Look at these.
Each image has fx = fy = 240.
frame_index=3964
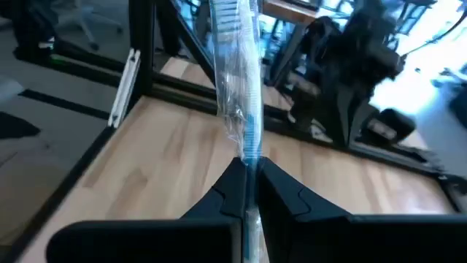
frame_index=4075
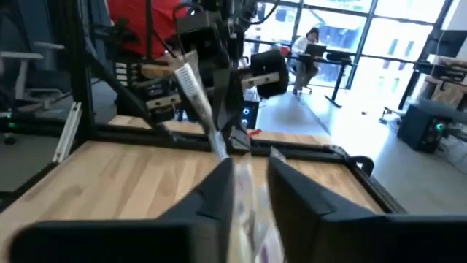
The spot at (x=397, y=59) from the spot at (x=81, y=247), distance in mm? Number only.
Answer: 5370
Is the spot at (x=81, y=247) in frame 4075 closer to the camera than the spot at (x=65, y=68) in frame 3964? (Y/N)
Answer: Y.
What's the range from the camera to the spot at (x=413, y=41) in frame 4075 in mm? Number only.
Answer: 4202
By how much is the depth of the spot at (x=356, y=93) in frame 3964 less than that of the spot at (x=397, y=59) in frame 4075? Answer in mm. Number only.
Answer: 3997
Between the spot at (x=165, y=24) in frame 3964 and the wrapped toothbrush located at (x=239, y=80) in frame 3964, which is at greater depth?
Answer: spot at (x=165, y=24) in frame 3964
